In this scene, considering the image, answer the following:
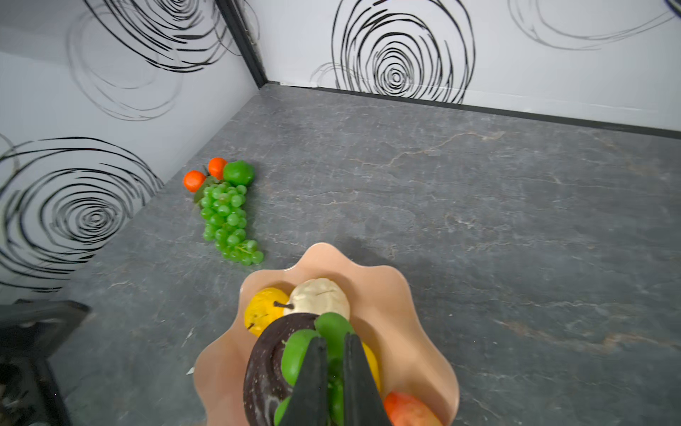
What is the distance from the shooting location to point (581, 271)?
0.883 feet

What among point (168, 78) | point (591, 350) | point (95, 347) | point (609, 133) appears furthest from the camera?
point (168, 78)

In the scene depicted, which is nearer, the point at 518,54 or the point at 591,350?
the point at 591,350

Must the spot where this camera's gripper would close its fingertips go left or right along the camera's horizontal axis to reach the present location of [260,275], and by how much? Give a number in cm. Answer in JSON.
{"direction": "left", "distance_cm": 8.8}

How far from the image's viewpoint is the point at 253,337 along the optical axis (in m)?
0.285

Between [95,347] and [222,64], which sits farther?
[222,64]

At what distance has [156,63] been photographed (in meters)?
0.537

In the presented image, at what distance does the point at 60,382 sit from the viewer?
35.7 centimetres

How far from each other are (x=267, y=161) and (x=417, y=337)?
419mm

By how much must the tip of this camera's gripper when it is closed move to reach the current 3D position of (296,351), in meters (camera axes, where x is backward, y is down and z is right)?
(-0.002, 0.003, -0.014)

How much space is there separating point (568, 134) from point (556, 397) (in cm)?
34.5

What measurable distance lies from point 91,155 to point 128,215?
14.4 cm

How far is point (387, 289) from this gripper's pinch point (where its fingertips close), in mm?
176

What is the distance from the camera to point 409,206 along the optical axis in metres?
0.368

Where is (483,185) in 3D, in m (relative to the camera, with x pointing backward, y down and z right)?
(-0.356, -0.037, 0.226)

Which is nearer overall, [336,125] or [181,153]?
[336,125]

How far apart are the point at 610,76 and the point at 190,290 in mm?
703

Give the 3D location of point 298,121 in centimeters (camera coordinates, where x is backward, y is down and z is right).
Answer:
(-56.1, -19.7, -8.1)

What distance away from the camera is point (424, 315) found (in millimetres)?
284

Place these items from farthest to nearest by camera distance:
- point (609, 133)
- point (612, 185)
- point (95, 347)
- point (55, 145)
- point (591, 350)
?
1. point (55, 145)
2. point (95, 347)
3. point (609, 133)
4. point (612, 185)
5. point (591, 350)

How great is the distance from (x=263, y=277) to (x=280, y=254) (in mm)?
86

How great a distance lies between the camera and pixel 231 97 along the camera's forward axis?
0.697 metres

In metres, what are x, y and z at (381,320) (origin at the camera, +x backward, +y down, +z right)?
(-0.268, 0.114, 0.055)

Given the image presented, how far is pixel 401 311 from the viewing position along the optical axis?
0.247 metres

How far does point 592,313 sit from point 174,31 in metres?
0.854

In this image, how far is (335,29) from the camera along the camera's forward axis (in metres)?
0.532

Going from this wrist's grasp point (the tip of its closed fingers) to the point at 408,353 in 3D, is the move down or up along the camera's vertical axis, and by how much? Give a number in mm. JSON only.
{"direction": "down", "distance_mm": 82}
